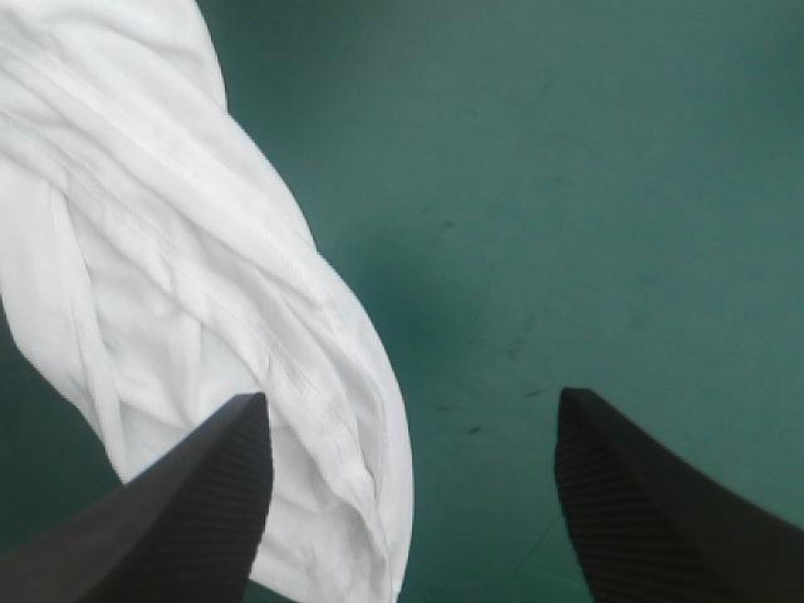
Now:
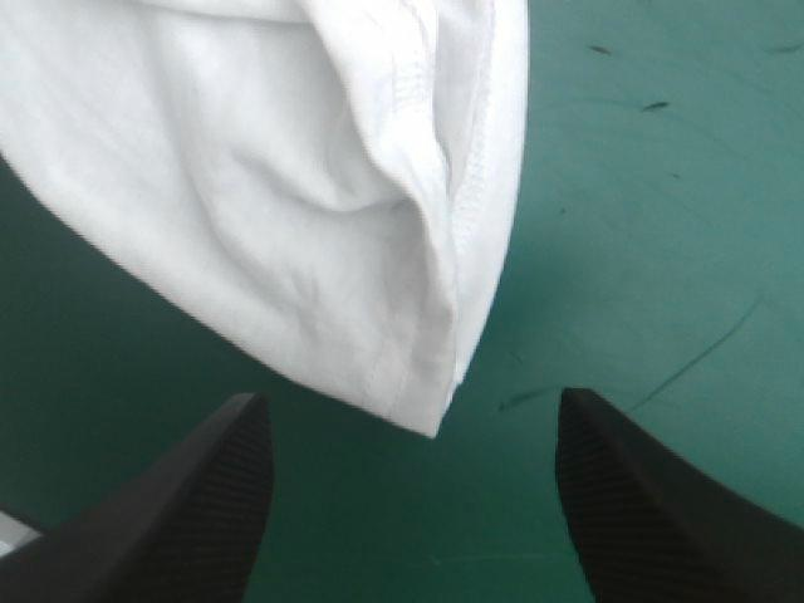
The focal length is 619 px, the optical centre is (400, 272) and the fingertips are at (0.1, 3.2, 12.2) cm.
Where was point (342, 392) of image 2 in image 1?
out of view
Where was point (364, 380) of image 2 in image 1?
[345, 600]
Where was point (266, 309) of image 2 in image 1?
[288, 568]
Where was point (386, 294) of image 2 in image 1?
[352, 550]
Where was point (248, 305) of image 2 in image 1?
[277, 567]
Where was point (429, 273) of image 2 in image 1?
[370, 542]
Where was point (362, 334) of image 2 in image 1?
[341, 575]
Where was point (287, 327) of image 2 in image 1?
[300, 576]
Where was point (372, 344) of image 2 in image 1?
[347, 580]
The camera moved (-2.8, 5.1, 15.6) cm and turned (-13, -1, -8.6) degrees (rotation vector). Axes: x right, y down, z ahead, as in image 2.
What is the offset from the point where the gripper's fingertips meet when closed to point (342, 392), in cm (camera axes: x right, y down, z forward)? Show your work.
Same point in image 1: out of view, so can't triangulate
Depth by eye: about 15.9 cm
Right of the camera = (x - centre x) * depth / focal length = (342 - 400) * 15.9 / 619 = -1.5 cm
Down from the camera = (y - centre y) * depth / focal length = (392 - 272) * 15.9 / 619 = 3.1 cm
Offset = (right, down, depth) - fingertips = (-1.5, 3.1, 15.9) - (0.1, 3.2, 12.2) = (-1.6, -0.1, 3.7) cm
If I closed now, would that point be between the fingertips? no
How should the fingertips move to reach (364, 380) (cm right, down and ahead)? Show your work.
Same point in image 1: (345, 600)
Lens distortion: small
Corrected for the turn = (345, 600) rotated by (13, 1, 8.6) degrees = (326, 427)
Disparity in y = 427 - 380 = 47 px
Pixels from centre = 427 - 272 = 155 px
Depth = (focal length * move down - pixels from centre * move ahead) / disparity = (619 * 5.1 - 155 * 15.6) / 47 = (3156.9 - 2418) / 47 = 738.9 / 47 = 15.7 cm
Right of the camera = (x - centre x) * depth / focal length = (364 - 400) * 15.7 / 619 = -0.9 cm
Down from the camera = (y - centre y) * depth / focal length = (380 - 272) * 15.7 / 619 = 2.7 cm
Offset = (right, down, depth) - fingertips = (-0.9, 2.7, 15.7) - (0.1, 3.2, 12.2) = (-1.0, -0.5, 3.5) cm
If I closed now, would that point be between the fingertips? no
